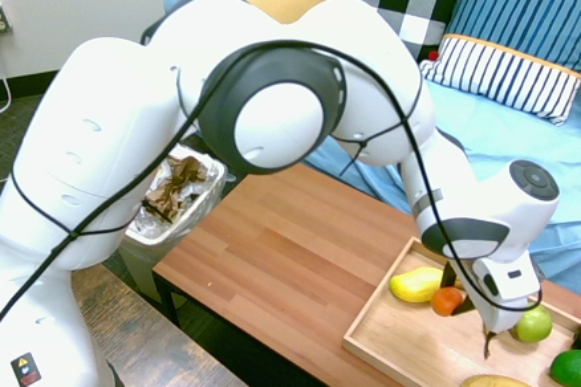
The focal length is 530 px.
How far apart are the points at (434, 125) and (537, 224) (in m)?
0.269
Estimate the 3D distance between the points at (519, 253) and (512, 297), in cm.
6.3
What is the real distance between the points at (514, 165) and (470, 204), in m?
0.080
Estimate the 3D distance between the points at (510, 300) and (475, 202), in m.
0.177
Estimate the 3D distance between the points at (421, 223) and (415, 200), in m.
0.035
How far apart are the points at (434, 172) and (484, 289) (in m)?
0.222
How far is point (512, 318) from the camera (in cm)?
79.5
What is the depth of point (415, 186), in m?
0.752
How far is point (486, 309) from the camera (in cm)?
82.7
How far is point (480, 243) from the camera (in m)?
0.697
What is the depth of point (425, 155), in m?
0.557
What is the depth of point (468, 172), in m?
0.744
